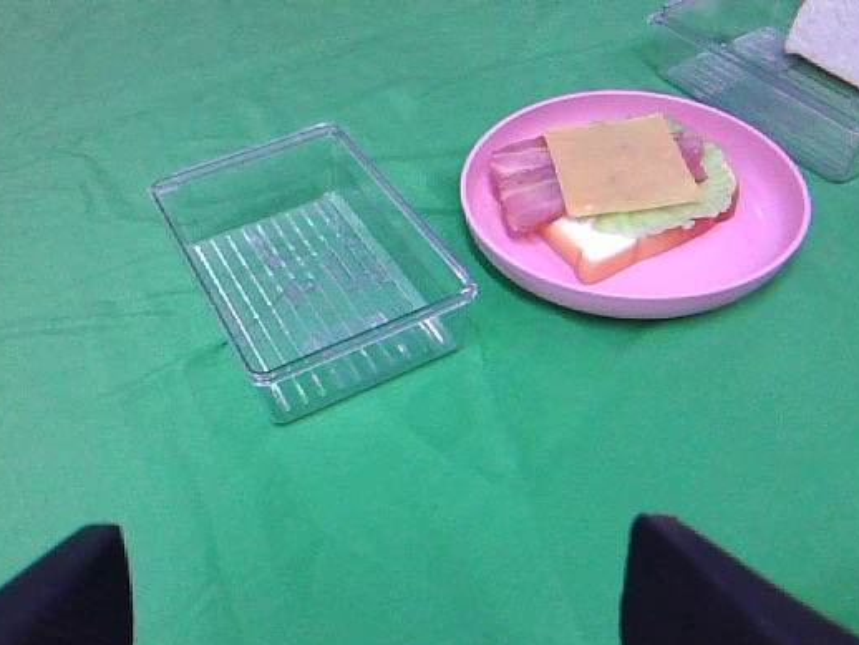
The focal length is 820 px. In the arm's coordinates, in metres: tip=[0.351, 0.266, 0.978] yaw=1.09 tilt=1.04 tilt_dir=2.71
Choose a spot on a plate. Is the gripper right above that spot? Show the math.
Plate: at (725, 264)
Spot straight below the gripper: below the image
Offset right in the image ≈ 0.203 m
Offset up in the image ≈ 0.310 m
Image right, in the arm's axes = (cos(yaw), sin(yaw)) = (cos(1.09), sin(1.09)) = (0.462, 0.887)
Image up, in the arm's axes = (-sin(yaw), cos(yaw)) = (-0.887, 0.462)
Move = offset right · image right + offset up · image up = 0.203 · (0.462, 0.887) + 0.310 · (-0.887, 0.462) = (-0.181, 0.323) m
Target = tip + move = (0.351, 0.266) + (-0.181, 0.323) = (0.170, 0.589) m
Length of the move = √((-0.181)² + 0.323²) = 0.370 m
Lined up (within 0.02 m)? 0.370 ≥ 0.02, so no
